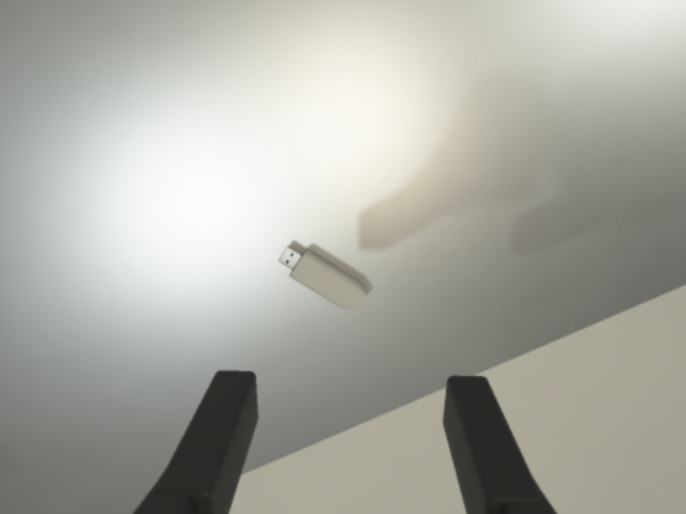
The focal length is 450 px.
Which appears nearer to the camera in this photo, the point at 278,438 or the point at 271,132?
the point at 271,132

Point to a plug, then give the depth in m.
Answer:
(324, 277), 0.183 m

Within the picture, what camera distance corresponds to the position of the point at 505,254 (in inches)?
7.24

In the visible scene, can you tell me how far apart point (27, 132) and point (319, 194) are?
11.4cm

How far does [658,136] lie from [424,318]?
0.372 feet

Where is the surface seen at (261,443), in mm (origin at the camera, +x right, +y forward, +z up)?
(-40, 225, -93)

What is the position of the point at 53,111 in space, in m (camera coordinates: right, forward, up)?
(-0.109, 0.172, 0.055)

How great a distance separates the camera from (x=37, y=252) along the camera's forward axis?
193 millimetres

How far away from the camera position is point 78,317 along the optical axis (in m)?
0.204

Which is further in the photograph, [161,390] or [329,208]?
[161,390]

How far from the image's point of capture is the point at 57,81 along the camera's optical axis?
0.168 m

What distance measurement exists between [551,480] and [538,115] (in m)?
0.181

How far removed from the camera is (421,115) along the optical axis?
0.166 m

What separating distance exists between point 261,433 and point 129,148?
14.3cm

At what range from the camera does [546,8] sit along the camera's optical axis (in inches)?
5.98

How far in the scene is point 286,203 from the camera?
0.181 metres

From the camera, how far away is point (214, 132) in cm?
17.2
